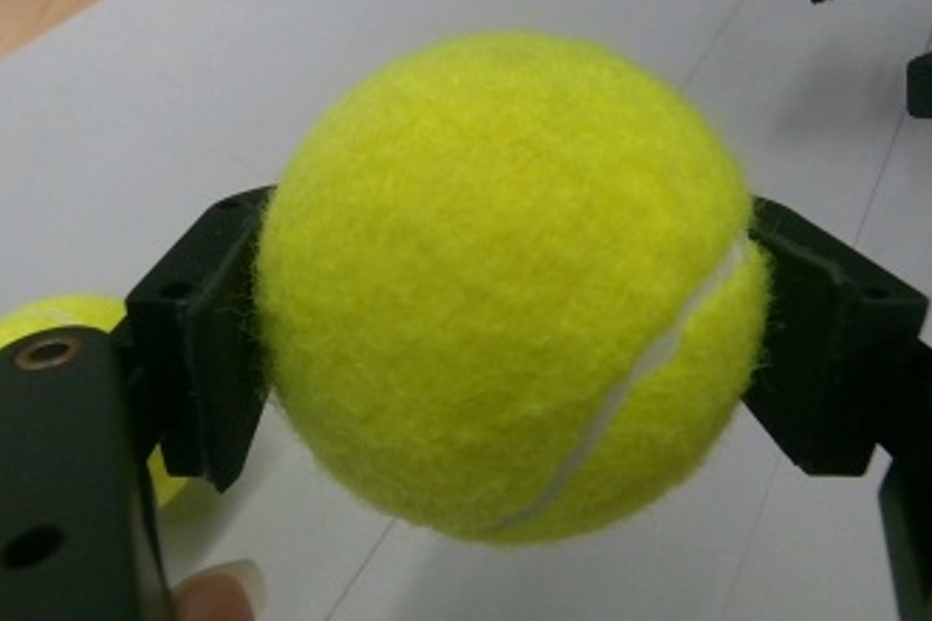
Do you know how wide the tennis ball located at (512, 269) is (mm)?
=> 64 mm
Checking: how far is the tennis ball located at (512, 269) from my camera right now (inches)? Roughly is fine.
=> 3 in
